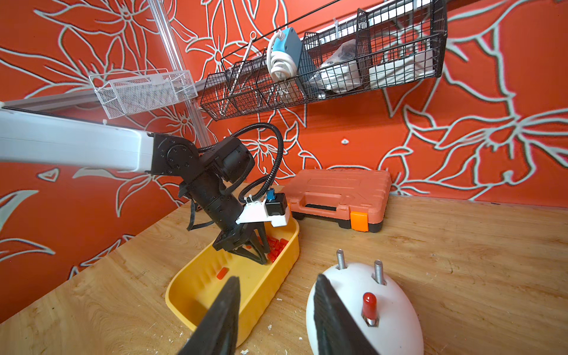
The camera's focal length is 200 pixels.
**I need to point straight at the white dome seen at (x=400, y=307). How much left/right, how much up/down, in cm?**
right 11.6, then down 10.4

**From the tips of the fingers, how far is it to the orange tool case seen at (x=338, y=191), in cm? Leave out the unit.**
42.9

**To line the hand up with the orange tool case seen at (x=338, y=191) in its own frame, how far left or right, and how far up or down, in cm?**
right 14.8, then down 17.1

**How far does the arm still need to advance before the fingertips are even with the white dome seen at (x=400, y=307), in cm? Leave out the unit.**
5.5

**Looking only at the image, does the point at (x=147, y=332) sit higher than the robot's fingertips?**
no

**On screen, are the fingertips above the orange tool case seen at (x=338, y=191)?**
no

